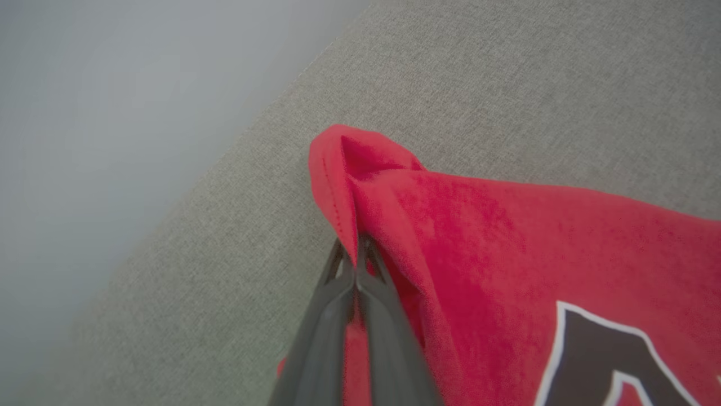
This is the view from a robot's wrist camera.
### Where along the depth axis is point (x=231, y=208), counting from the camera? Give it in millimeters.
176mm

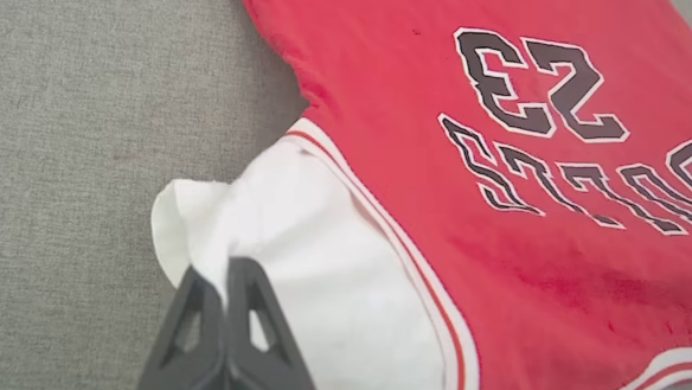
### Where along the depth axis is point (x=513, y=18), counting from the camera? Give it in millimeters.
352mm

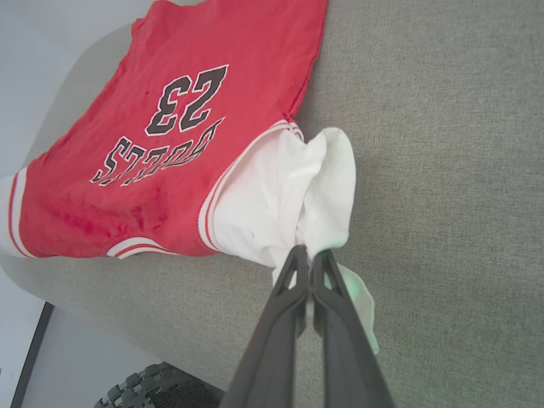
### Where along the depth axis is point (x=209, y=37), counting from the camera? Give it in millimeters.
342mm

